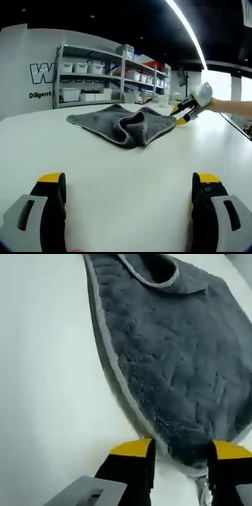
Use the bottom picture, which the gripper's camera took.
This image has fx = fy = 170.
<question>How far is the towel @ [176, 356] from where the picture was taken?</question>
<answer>The depth is 6 inches.</answer>
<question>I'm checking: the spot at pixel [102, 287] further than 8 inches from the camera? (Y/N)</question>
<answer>N</answer>
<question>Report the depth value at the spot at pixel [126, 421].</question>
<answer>Approximately 5 inches.</answer>
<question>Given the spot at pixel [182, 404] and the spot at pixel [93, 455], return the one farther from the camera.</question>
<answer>The spot at pixel [182, 404] is further away.</answer>
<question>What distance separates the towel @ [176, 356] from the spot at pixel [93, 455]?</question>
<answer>About 4 inches, straight-line.</answer>
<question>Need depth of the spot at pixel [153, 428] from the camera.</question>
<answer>Roughly 5 inches from the viewpoint.</answer>
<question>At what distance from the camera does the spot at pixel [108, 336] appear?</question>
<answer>Looks like 5 inches.</answer>
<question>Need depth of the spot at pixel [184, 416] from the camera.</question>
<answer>5 inches, roughly.</answer>
